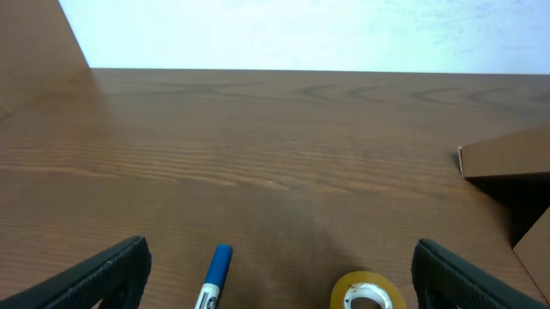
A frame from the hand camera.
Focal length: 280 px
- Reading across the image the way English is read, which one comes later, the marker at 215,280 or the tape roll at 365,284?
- the tape roll
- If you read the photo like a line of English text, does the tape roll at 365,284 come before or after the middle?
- after
